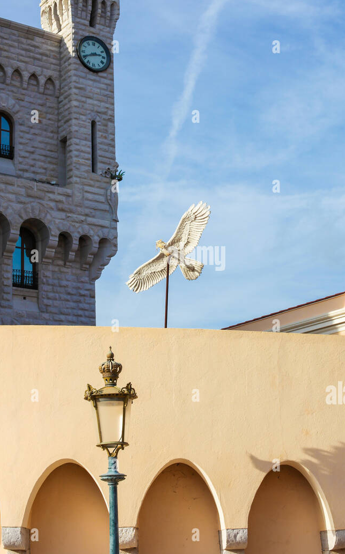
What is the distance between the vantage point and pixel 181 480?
11.6 metres

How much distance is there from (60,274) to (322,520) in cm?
1472

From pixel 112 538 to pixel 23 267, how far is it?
16369 millimetres

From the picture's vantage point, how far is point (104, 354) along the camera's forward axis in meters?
11.5

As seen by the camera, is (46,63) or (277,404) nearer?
(277,404)

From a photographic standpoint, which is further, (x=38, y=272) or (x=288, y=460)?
(x=38, y=272)

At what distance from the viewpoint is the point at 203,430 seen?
11.4 meters

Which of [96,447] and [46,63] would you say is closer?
[96,447]

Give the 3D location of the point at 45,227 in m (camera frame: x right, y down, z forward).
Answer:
(-3.28, -1.29, 24.60)

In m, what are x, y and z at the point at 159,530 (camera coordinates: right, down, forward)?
(-0.15, 3.05, 11.37)

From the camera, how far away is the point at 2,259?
24134mm

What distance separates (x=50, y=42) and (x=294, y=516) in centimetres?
1790

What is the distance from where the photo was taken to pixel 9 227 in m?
23.9

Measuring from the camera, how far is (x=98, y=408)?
8.91 m

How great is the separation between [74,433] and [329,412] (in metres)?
3.24

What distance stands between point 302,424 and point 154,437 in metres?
1.90

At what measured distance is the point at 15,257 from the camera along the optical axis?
967 inches

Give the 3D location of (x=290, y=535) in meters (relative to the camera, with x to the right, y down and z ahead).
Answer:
(1.47, 3.23, 11.75)

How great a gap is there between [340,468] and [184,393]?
2198mm

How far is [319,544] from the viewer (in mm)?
11746

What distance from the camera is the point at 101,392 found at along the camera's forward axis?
8858mm
